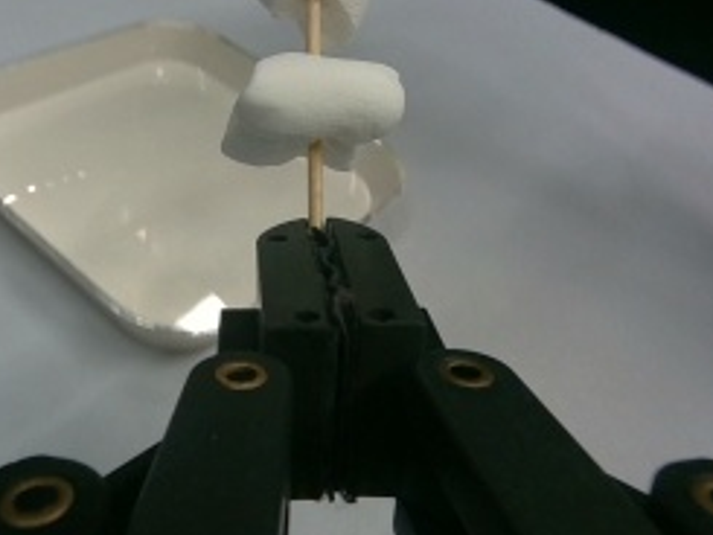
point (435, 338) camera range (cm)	8.8
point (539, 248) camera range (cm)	30.3
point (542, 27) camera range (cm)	49.2
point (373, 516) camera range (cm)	18.7
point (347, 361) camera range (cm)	8.1
